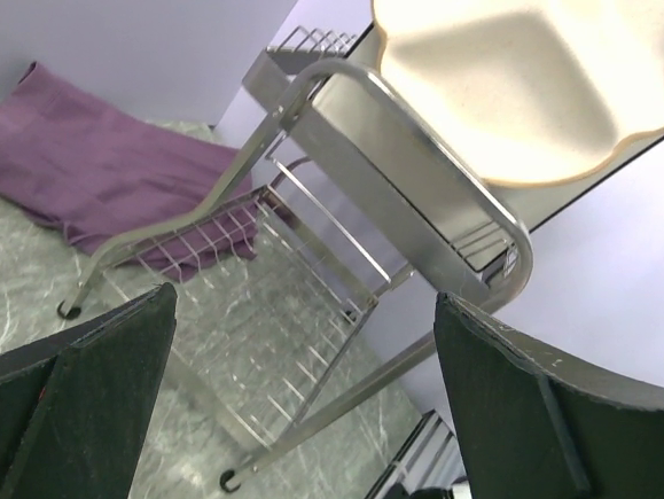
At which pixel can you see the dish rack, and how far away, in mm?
(392, 163), 325 mm

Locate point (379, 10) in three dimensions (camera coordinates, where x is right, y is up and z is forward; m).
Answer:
(0.032, 0.161, 0.300)

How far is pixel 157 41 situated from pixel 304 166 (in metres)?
0.313

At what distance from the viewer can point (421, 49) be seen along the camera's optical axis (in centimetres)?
29.7

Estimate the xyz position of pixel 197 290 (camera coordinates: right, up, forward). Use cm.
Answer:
(-18.8, -5.8, 62.5)

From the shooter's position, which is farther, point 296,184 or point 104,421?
point 296,184

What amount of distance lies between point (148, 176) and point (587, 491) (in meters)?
0.678

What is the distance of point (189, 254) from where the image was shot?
61.2 cm

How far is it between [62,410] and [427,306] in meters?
0.713

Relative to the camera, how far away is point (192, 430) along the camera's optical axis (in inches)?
19.61

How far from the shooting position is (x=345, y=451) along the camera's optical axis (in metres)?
0.623

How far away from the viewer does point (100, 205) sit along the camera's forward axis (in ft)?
1.829

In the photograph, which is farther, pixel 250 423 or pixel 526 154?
pixel 250 423

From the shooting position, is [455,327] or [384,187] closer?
[455,327]

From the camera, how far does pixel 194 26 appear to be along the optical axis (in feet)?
2.277

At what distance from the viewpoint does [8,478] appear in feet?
0.234

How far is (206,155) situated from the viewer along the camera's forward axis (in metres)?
0.780

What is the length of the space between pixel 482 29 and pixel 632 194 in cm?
43.7
